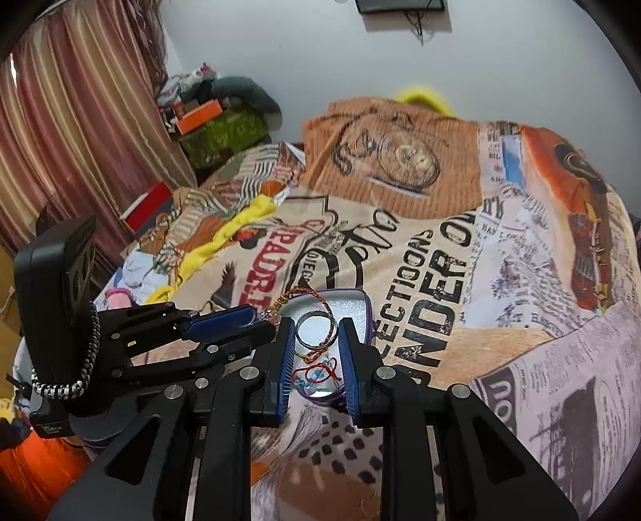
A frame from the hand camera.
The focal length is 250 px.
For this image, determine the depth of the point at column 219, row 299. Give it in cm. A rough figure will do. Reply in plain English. Approximately 27 cm.
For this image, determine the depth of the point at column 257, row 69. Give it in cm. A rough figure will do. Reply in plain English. Approximately 118 cm.
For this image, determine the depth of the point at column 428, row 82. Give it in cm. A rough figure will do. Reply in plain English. Approximately 84 cm.
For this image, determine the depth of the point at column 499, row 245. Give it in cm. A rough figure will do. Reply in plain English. Approximately 22 cm.
